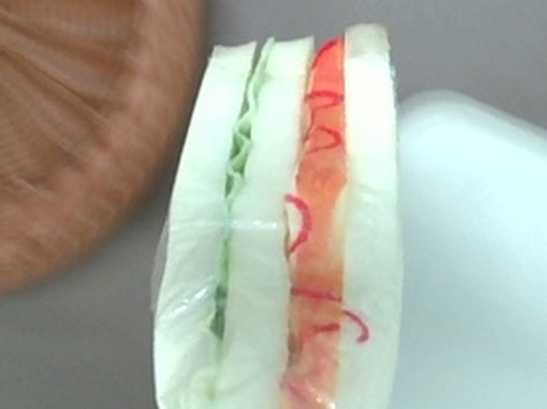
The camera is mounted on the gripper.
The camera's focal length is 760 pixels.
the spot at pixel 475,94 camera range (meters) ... 0.39
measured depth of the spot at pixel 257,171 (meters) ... 0.16
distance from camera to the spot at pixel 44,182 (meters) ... 0.41
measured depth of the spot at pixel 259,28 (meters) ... 0.40
